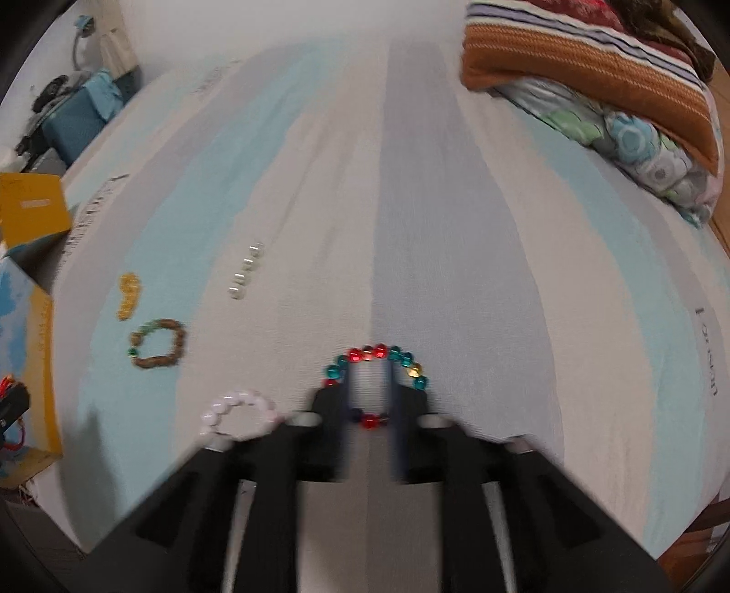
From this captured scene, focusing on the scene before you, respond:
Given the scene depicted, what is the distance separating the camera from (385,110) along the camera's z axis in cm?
40.9

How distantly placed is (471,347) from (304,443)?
15.8cm

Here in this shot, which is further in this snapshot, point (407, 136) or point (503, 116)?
point (503, 116)

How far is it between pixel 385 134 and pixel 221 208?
0.25 m

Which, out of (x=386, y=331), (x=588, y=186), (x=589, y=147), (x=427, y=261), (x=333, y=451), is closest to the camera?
(x=333, y=451)

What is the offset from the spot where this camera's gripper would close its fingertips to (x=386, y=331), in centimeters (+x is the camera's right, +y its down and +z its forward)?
(0.9, -1.2, 7.3)

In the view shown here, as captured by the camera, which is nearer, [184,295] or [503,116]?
[184,295]

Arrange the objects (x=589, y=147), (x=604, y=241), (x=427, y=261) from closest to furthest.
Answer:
(x=427, y=261), (x=604, y=241), (x=589, y=147)

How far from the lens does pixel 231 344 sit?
0.629 ft

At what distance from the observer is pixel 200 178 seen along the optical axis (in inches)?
12.16

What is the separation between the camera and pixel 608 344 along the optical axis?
196 millimetres

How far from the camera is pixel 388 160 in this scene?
32.1cm

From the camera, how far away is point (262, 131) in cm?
37.0

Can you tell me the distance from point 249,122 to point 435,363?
485mm

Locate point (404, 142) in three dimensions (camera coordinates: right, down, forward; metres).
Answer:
(0.045, -0.217, 0.349)

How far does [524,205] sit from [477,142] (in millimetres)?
151

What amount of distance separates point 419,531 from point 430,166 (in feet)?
1.20

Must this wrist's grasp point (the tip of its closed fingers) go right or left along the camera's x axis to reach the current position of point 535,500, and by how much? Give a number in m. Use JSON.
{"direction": "right", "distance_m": 0.036}

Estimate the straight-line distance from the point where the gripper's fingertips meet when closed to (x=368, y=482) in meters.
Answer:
0.08

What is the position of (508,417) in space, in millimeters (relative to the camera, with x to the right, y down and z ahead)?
(96, 86, 171)

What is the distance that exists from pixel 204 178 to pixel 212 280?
19.2 centimetres

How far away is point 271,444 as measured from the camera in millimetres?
64

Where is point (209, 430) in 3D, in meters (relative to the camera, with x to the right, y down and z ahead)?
(-0.112, 0.092, 0.154)

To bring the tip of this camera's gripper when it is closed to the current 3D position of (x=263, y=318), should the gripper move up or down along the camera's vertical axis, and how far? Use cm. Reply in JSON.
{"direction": "up", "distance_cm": 2.0}

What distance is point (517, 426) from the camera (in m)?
0.17

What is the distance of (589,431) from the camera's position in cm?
15.9

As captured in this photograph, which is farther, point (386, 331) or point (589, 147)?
point (589, 147)
